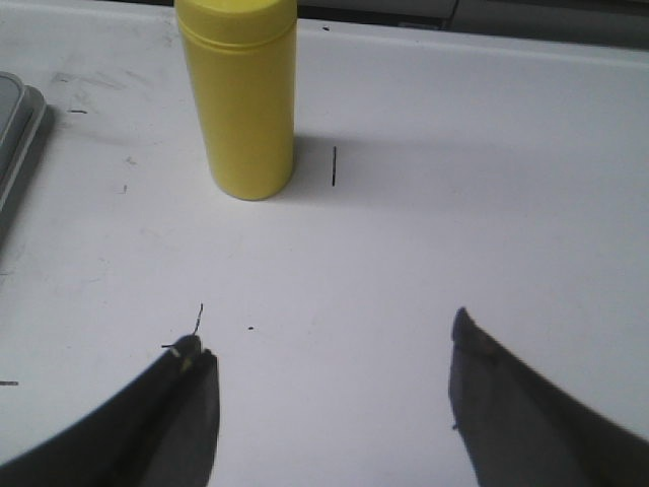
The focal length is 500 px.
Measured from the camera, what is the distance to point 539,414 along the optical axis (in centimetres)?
7.6

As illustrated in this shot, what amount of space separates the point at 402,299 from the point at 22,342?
9.52 inches

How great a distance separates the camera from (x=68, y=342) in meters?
0.31

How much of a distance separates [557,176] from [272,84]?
254 millimetres

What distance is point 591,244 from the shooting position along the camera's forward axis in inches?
14.65

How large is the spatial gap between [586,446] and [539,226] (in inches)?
13.27

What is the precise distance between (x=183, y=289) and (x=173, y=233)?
1.71 inches

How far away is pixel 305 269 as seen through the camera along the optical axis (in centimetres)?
34.7

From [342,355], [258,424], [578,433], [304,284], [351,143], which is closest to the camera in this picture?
[578,433]

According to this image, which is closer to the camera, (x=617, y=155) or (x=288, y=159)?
(x=288, y=159)

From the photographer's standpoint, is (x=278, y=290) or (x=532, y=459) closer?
(x=532, y=459)

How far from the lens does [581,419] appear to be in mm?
74

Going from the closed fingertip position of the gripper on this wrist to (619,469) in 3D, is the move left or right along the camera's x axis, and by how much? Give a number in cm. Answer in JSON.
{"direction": "right", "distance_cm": 3.3}

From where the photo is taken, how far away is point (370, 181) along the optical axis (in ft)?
1.27

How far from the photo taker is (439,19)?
473 millimetres

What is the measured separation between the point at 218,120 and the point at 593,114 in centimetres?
33.2

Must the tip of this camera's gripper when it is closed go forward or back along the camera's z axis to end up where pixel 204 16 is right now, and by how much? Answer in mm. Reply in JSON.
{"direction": "forward", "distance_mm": 114}

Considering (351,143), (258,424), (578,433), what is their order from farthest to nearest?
(351,143)
(258,424)
(578,433)

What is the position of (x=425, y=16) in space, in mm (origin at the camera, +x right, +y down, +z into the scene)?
(97, -201, 471)

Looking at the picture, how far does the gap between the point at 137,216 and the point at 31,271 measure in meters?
0.07

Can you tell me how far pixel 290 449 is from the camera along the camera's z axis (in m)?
0.29

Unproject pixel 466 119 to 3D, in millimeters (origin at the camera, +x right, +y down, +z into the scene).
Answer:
(123, -95, 424)

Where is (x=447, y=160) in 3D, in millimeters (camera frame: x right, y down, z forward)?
(101, -57, 402)

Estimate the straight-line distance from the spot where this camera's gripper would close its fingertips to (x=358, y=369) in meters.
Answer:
0.21

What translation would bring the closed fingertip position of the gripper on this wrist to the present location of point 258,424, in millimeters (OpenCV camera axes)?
(-40, 82, 179)

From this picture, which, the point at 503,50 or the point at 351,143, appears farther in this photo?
the point at 503,50

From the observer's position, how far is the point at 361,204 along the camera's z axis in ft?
1.23
